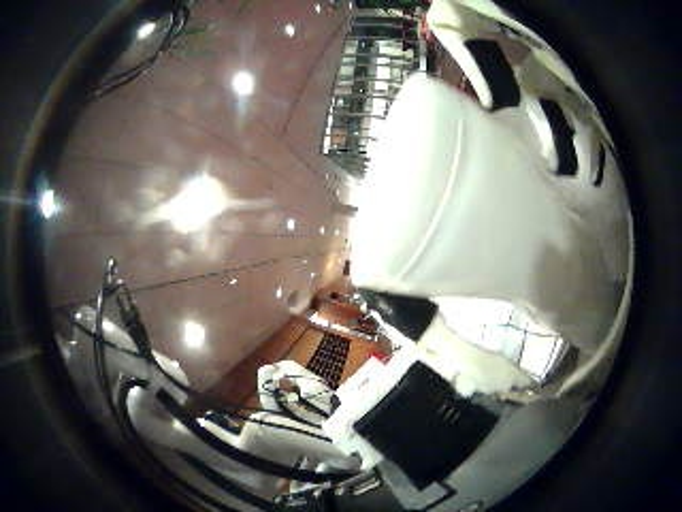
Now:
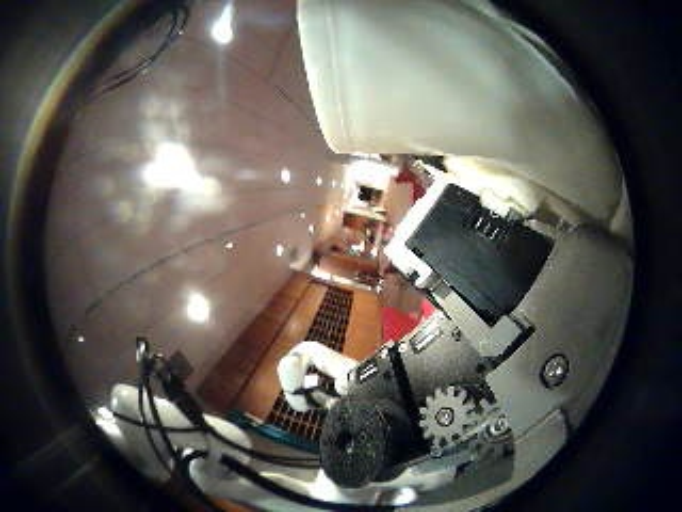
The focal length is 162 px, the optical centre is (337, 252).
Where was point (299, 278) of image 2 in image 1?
[297, 322]
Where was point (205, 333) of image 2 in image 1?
[201, 361]
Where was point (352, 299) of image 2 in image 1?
[348, 348]
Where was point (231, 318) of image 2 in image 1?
[227, 352]
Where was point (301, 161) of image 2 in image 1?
[306, 212]
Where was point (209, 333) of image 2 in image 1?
[205, 362]
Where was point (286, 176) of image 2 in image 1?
[291, 224]
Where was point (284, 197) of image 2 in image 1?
[288, 244]
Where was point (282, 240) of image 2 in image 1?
[283, 284]
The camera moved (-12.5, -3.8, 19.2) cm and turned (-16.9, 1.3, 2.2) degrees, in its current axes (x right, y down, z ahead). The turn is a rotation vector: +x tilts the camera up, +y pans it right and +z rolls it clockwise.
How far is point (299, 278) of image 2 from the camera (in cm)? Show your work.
Same point in image 1: (297, 322)
Lens distortion: small
Without the rotation = (297, 322) rotated by (16.9, -1.3, -2.2) degrees = (298, 272)
Disparity in y = 272 − 278 = -6 px, too small to triangulate
Depth by eye ≈ 486.4 cm
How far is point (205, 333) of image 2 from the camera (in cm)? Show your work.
Same point in image 1: (201, 361)
Lens distortion: too large to triangulate
Depth by eye ≈ 199.0 cm
